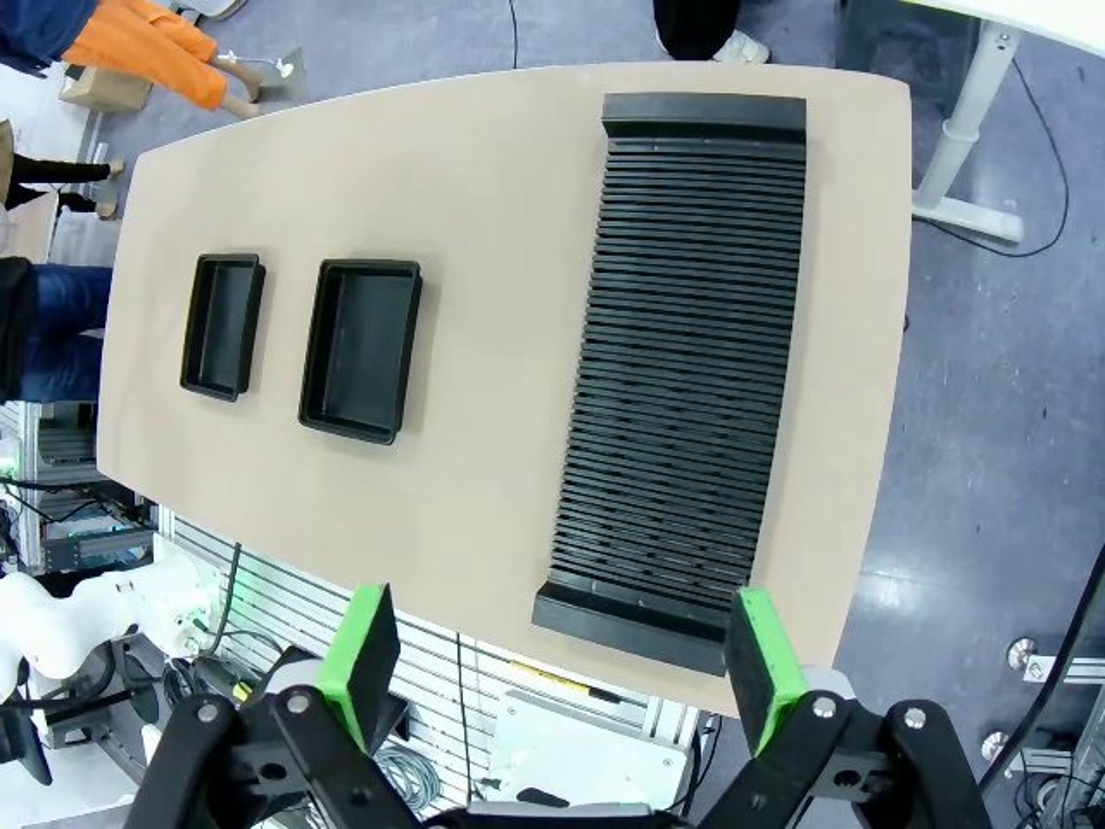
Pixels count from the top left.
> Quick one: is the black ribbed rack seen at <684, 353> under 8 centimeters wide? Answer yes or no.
No
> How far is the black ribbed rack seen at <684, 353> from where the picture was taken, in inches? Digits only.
19.9
